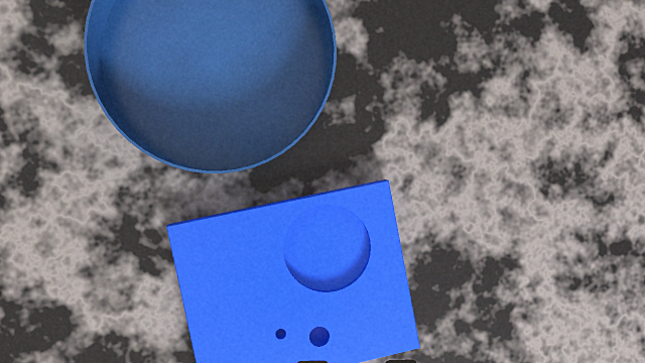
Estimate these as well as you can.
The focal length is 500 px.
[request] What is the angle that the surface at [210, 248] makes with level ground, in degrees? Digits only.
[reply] 0
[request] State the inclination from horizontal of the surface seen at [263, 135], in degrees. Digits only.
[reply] 0
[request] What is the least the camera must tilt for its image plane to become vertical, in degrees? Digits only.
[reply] 83
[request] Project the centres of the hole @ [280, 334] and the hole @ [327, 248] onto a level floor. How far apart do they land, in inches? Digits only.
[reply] 2
